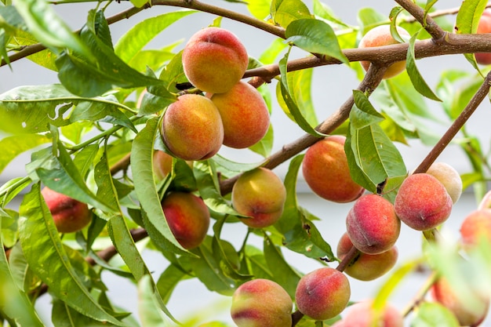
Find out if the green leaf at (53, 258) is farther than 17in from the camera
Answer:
Yep.
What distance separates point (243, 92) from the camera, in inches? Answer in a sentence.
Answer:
I'd estimate 39.0in.
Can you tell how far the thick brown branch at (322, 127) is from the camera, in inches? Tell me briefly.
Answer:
Approximately 41.7in.
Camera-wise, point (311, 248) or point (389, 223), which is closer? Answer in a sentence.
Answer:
Point (389, 223) is closest.
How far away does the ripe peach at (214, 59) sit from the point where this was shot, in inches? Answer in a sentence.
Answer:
It's about 37.5in away.
